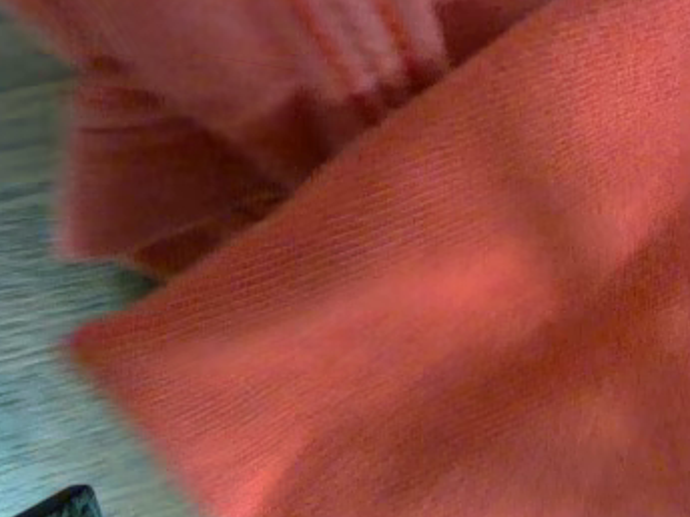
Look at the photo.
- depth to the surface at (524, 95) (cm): 8.4
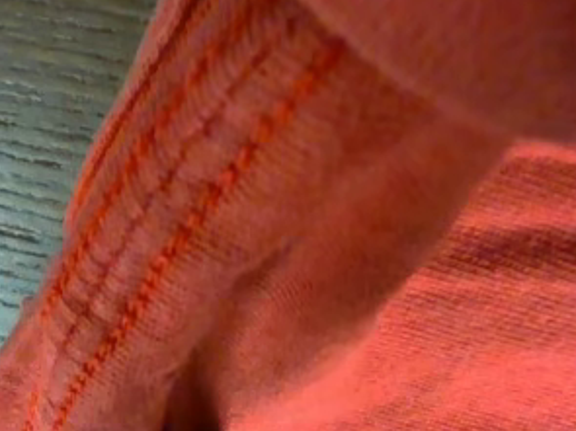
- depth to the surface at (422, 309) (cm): 8.1
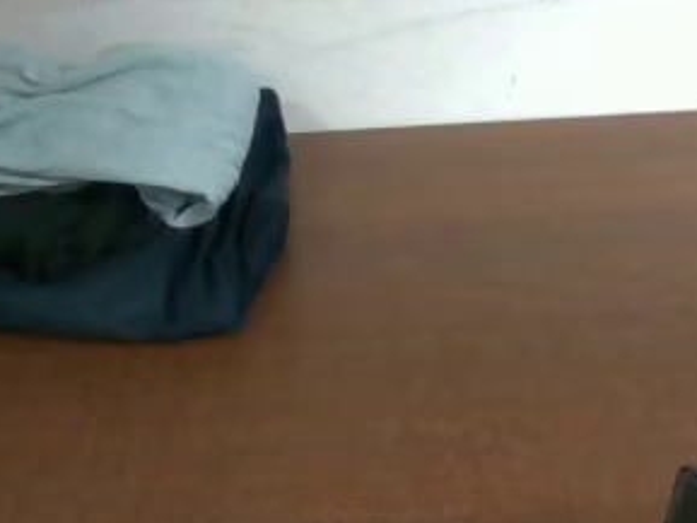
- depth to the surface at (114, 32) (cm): 57.4
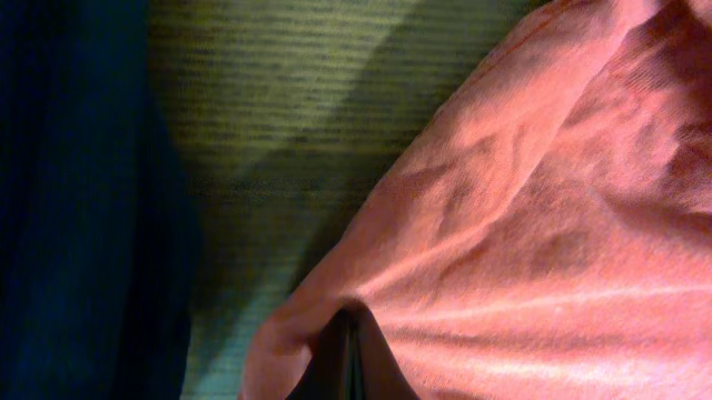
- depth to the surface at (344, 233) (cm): 9.9
